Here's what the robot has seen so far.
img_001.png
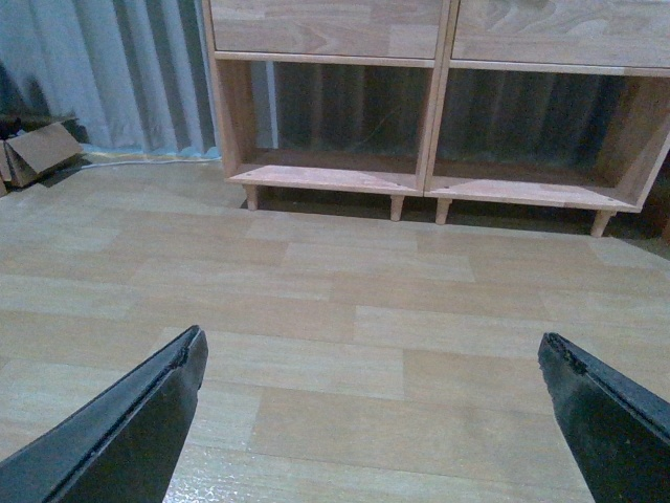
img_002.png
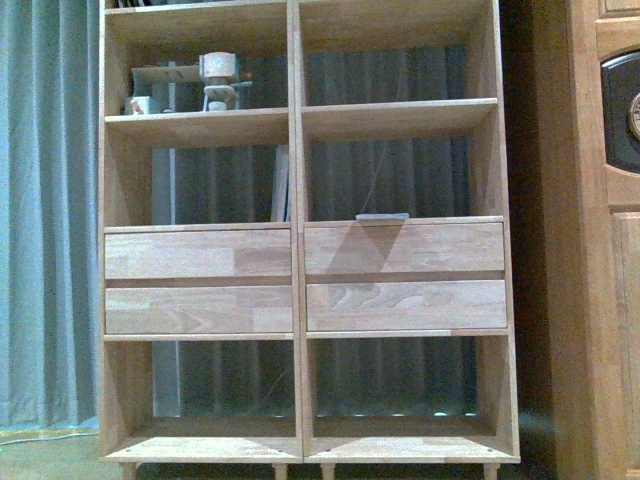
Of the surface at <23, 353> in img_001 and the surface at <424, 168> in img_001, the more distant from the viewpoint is the surface at <424, 168> in img_001.
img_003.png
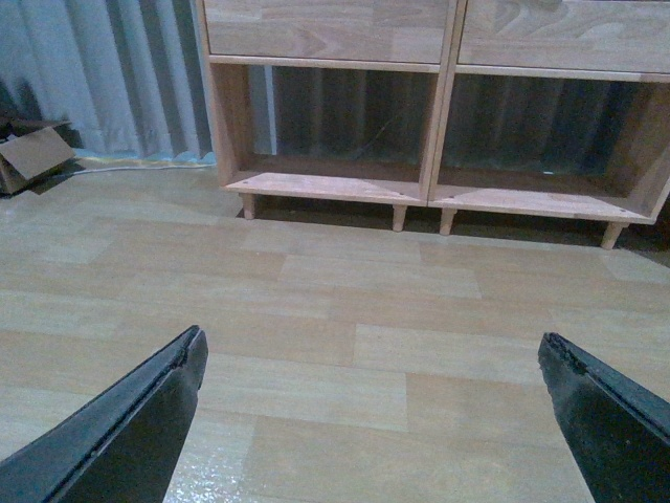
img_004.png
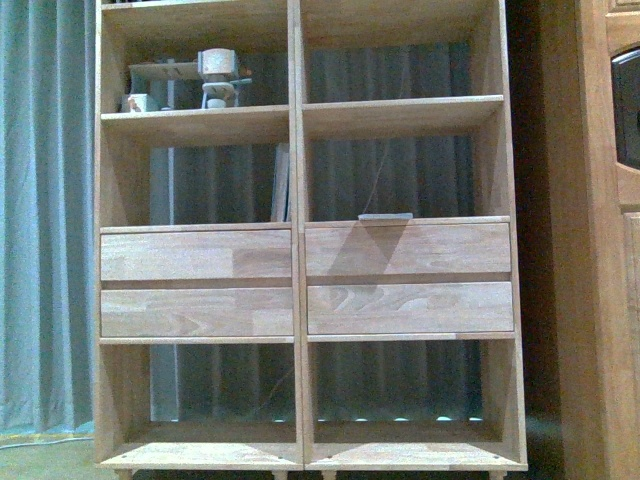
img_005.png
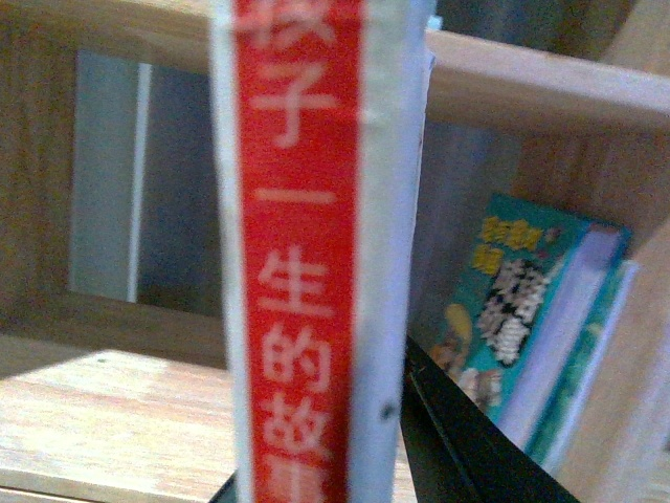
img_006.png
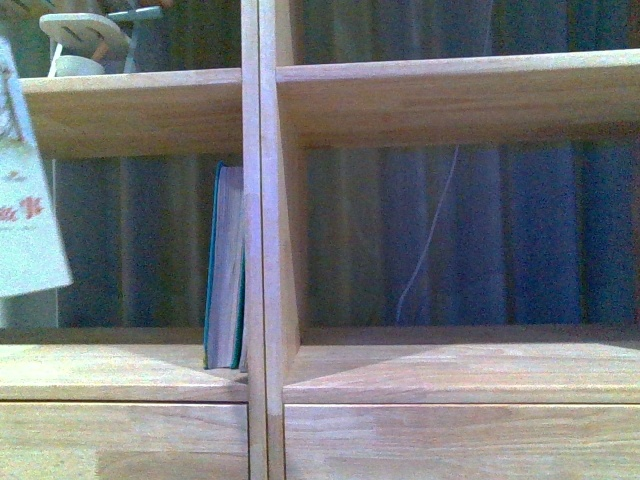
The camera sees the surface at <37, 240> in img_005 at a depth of 49.3 centimeters.
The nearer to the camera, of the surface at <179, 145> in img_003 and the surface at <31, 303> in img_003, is the surface at <31, 303> in img_003.
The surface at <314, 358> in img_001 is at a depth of 79.6 centimeters.
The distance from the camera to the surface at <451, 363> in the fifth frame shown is 45.0 centimeters.
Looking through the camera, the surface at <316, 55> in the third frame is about 100.5 centimeters away.
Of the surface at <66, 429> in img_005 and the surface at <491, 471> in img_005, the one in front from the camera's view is the surface at <491, 471> in img_005.
